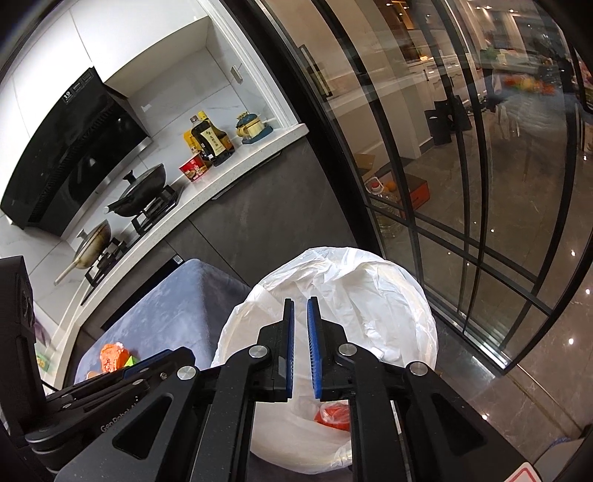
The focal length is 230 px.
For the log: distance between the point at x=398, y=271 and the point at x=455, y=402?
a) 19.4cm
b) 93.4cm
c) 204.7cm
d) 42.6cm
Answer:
a)
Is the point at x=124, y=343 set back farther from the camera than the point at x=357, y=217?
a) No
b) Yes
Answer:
a)
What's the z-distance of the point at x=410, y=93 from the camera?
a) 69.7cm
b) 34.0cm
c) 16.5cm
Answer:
b)
